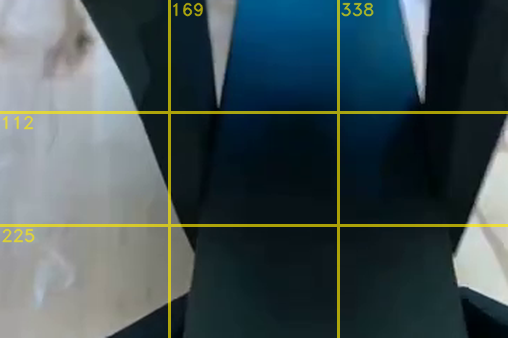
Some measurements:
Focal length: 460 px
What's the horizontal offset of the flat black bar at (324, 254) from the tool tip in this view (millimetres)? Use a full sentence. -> I need to move sideways to line up with the flat black bar at (324, 254), and the move is 4 mm left.
